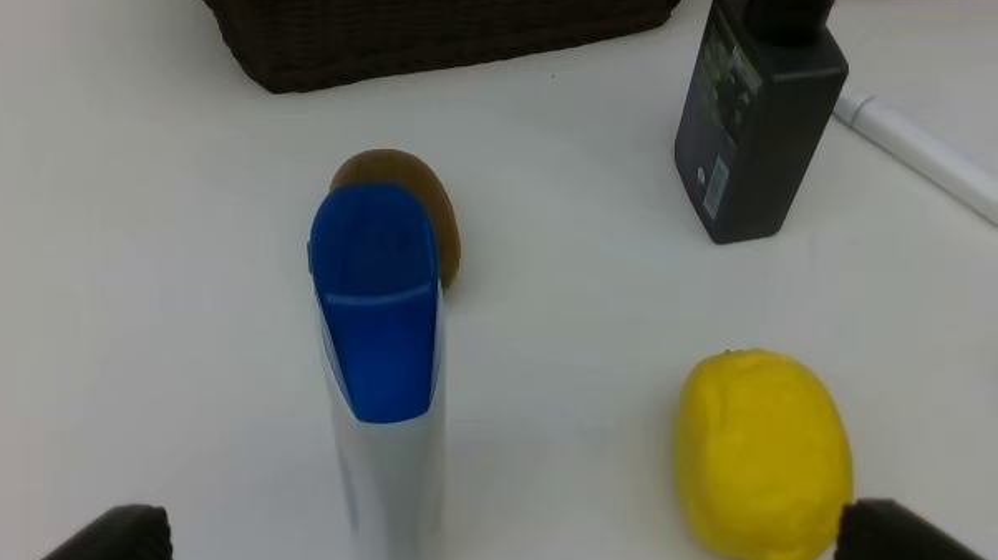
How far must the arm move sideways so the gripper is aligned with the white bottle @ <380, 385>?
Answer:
Left 28 mm.
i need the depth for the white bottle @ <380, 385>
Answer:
260 mm.
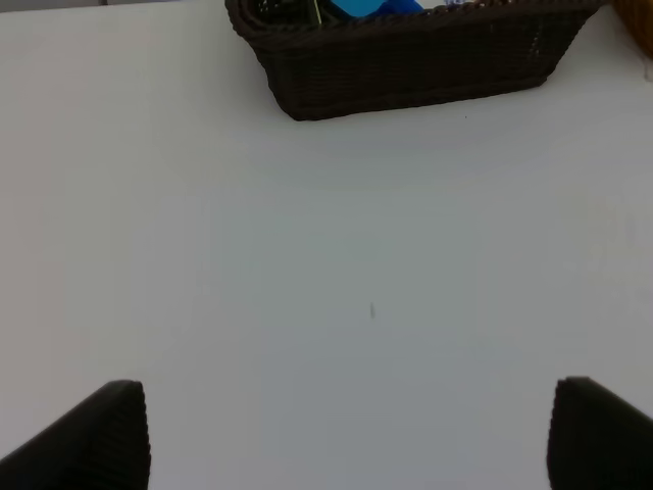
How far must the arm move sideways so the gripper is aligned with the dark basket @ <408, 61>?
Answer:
Right 59 mm.
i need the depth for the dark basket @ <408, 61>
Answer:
489 mm.
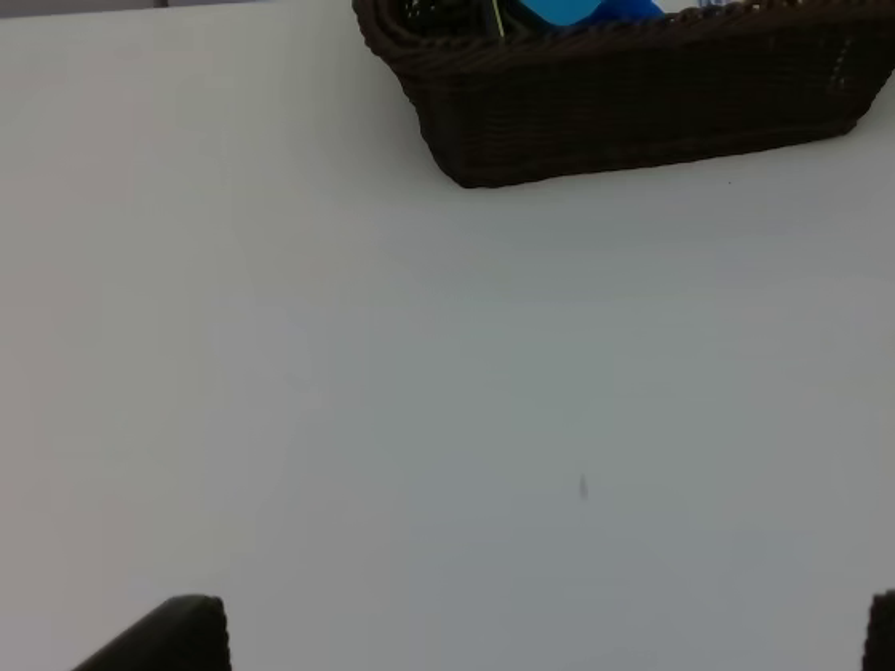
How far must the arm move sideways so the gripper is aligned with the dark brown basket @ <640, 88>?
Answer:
Right 58 mm.
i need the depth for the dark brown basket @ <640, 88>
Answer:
482 mm.
